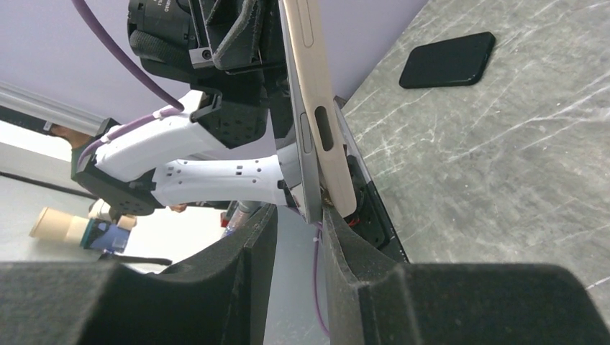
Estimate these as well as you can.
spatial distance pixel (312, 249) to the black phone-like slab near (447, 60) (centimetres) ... 39.6
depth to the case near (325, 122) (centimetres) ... 12.2
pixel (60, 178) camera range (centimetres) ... 274.9
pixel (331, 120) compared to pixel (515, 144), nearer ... pixel (331, 120)
